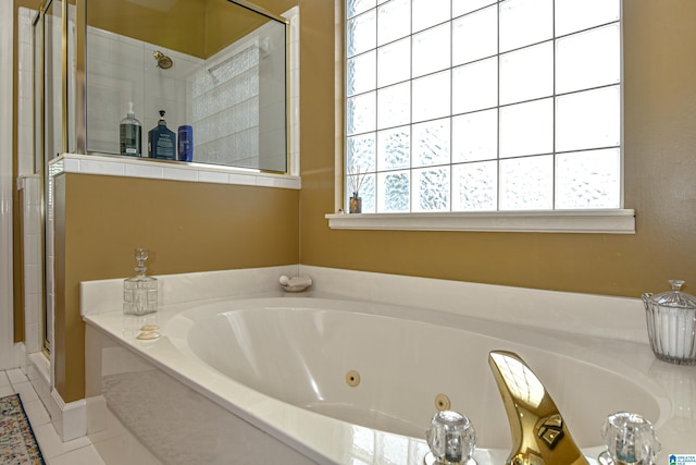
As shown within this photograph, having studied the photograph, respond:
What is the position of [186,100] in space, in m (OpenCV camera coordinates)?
(-0.95, -0.78, 2.42)

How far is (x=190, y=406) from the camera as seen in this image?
0.95 meters

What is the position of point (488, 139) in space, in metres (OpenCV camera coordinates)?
(0.58, -0.38, 1.70)

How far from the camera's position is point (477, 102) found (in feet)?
5.65

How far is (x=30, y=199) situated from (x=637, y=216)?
9.58 feet

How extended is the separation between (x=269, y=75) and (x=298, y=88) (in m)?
0.23

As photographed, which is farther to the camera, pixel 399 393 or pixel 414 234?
pixel 414 234

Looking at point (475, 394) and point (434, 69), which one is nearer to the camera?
point (475, 394)

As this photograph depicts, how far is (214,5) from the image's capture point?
2438 mm

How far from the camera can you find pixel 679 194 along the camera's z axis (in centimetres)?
118

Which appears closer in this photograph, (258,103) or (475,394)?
(475,394)

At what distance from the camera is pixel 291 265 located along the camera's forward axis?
7.86 feet

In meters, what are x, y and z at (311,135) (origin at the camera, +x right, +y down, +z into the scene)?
(-0.21, -0.55, 2.34)

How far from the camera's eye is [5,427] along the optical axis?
1.81m

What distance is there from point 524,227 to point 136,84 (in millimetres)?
2152

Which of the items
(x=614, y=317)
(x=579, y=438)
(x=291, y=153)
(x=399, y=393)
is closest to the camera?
(x=579, y=438)

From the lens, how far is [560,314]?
140 cm

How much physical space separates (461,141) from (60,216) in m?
1.71

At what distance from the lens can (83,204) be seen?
166 centimetres

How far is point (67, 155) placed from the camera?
64.1 inches

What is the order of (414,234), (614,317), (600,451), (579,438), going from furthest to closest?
(414,234)
(614,317)
(579,438)
(600,451)

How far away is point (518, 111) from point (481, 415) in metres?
1.13

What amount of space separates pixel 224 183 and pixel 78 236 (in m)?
0.69
